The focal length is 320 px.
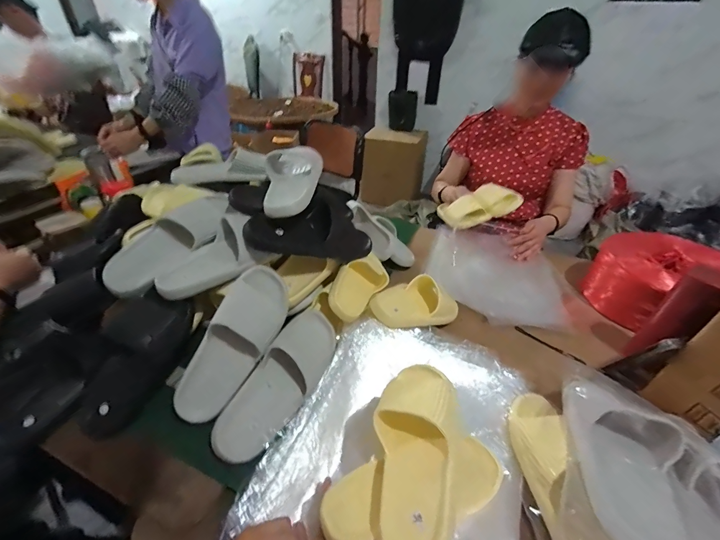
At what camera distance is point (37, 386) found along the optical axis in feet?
1.869

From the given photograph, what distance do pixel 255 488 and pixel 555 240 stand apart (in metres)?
2.241

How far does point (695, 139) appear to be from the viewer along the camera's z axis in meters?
1.775

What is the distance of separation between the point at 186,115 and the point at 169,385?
1.025 m

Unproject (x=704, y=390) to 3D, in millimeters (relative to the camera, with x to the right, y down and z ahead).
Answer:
(512, 179, 478)

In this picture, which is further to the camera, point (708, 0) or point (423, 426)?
point (708, 0)

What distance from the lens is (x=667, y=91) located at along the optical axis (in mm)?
1752

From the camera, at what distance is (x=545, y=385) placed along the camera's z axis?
0.600 meters

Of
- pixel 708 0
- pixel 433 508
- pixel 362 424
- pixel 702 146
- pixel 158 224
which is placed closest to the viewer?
pixel 433 508

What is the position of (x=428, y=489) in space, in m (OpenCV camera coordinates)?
(0.080, 0.252, 0.370)

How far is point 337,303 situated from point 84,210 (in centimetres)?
91.1

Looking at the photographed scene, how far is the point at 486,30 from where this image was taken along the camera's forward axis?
1.934 metres

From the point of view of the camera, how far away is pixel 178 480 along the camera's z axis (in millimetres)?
472

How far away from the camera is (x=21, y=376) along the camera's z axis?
58.2cm

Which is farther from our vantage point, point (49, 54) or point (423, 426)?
point (49, 54)

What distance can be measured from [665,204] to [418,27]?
1.775 meters

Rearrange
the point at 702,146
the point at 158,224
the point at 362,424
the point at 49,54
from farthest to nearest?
the point at 702,146, the point at 49,54, the point at 158,224, the point at 362,424

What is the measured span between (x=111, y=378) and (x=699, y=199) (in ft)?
8.388

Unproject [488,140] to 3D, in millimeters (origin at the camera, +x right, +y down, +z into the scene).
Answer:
(436, -439, 1086)

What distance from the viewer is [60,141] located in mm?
1329

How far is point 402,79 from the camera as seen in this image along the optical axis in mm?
2220

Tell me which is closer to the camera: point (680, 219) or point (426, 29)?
point (680, 219)

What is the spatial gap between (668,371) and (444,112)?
2.159 m
